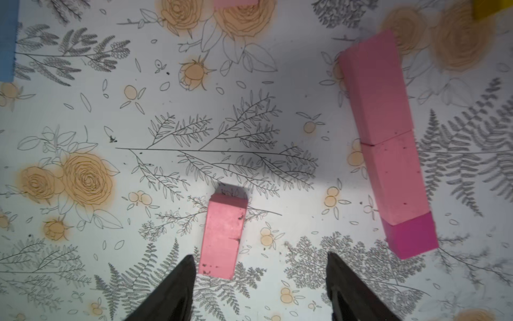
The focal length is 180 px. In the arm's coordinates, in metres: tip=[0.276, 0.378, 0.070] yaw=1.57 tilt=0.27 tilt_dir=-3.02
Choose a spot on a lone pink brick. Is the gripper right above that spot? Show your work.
Lone pink brick: at (223, 239)
Spot straight below the gripper: (262, 213)
Error right in the image ≈ -0.029 m
Error up in the image ≈ -0.013 m
Image right, in the arm's axes = (cos(yaw), sin(yaw)) = (cos(1.57), sin(1.57)) = (0.001, 1.000)
Image up, in the arm's axes = (-sin(yaw), cos(yaw)) = (-1.000, 0.001)
Move = error right * image right + error up * image up = -0.029 * (0.001, 1.000) + (-0.013) * (-1.000, 0.001) = (0.013, -0.029) m
New position = tip + move = (0.276, 0.378) + (0.013, -0.029) = (0.289, 0.349) m
Length of the move = sqrt(0.013^2 + (-0.029)^2) = 0.032 m
Lined up (within 0.02 m)? 0.032 >= 0.02, so no
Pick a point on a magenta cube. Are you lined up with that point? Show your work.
Magenta cube: at (411, 236)
Spot straight below the gripper: (262, 213)
Error right in the image ≈ 0.112 m
Error up in the image ≈ -0.009 m
Image right, in the arm's axes = (cos(yaw), sin(yaw)) = (cos(1.57), sin(1.57)) = (0.001, 1.000)
Image up, in the arm's axes = (-sin(yaw), cos(yaw)) = (-1.000, 0.001)
Move = error right * image right + error up * image up = 0.112 * (0.001, 1.000) + (-0.009) * (-1.000, 0.001) = (0.009, 0.112) m
New position = tip + move = (0.276, 0.378) + (0.009, 0.112) = (0.285, 0.490) m
Length of the move = sqrt(0.009^2 + 0.112^2) = 0.112 m
Lined up (within 0.02 m)? 0.112 >= 0.02, so no
